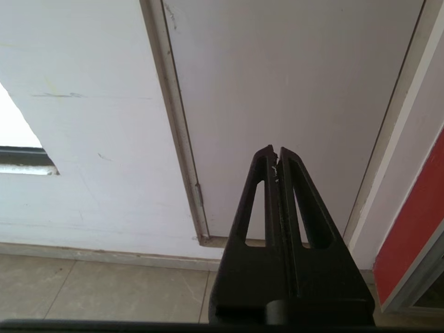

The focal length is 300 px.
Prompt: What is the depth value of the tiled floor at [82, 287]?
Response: The tiled floor at [82, 287] sits about 1262 mm away.

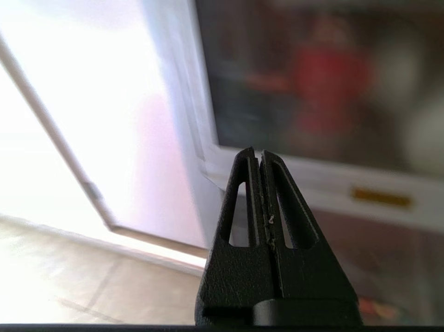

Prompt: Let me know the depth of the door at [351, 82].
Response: It's 364 mm away.

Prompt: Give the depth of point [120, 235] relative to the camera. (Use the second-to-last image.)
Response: 1194 mm or so.

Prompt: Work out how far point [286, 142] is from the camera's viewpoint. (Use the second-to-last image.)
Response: It's about 797 mm away.

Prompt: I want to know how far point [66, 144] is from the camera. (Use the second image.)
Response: Looks like 1104 mm.

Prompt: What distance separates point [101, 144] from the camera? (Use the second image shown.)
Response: I'd estimate 1023 mm.

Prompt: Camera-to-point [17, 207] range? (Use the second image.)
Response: Roughly 1645 mm from the viewpoint.

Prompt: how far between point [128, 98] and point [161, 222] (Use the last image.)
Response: Estimated: 599 mm.

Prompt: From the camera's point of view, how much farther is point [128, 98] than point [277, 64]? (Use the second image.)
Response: Around 447 mm deeper.

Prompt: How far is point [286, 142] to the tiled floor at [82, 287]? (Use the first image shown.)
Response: Approximately 1026 mm.

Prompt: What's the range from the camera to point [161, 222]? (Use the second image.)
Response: The camera is 1258 mm from point [161, 222].

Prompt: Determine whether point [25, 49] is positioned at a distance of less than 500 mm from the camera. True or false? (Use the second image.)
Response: False

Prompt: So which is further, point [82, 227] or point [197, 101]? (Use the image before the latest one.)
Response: My answer is point [82, 227].

